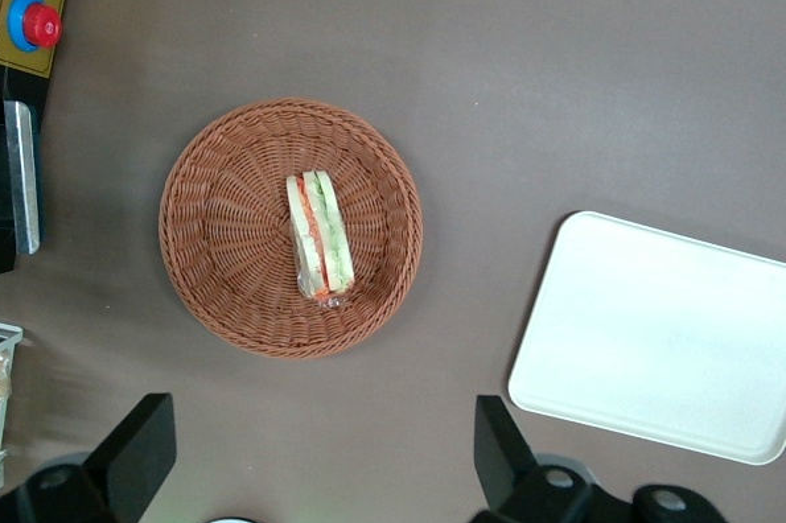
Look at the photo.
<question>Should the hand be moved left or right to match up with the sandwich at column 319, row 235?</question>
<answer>left</answer>
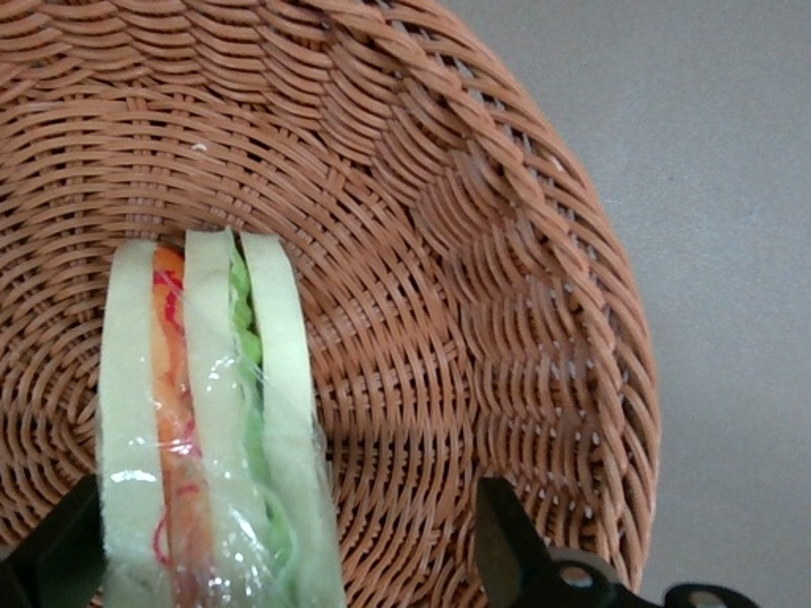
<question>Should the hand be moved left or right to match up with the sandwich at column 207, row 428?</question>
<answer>left</answer>
